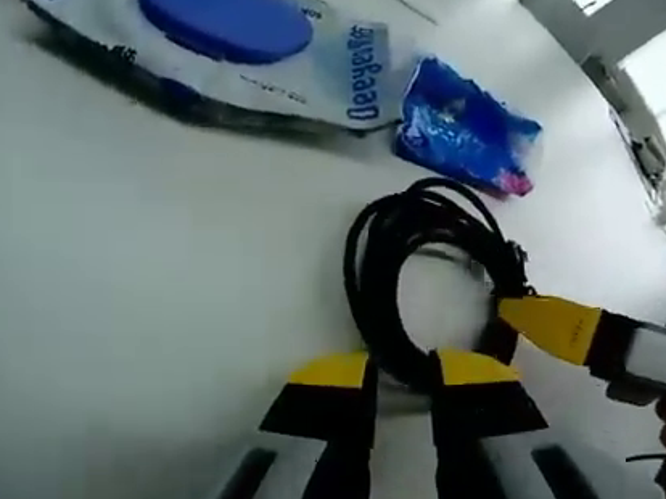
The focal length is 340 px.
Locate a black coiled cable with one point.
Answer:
(419,253)

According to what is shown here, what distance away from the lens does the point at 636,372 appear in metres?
0.097

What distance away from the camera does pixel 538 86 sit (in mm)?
391

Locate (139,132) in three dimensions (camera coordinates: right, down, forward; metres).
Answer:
(-0.082, -0.042, 0.117)

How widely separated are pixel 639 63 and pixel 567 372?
9.065 feet

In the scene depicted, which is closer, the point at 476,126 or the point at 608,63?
the point at 476,126

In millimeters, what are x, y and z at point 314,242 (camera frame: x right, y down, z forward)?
(-8, -3, 143)

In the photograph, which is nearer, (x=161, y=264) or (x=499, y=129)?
(x=161, y=264)

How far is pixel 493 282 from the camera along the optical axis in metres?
0.178

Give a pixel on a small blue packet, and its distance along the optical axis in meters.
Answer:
(467,124), 0.213 meters

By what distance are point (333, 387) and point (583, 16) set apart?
1566 millimetres

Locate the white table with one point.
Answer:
(73,253)

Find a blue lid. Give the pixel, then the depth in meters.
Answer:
[217, 12], 0.128 meters

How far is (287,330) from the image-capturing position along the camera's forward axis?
12.5 centimetres

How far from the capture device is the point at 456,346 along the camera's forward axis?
0.159 metres

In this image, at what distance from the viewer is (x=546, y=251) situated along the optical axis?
23.5cm

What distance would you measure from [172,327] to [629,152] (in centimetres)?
129.4

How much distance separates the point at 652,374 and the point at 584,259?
0.221 meters

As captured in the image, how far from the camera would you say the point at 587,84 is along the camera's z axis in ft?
2.502

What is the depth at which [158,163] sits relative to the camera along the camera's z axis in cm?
11.9

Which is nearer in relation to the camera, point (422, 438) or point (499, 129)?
point (422, 438)
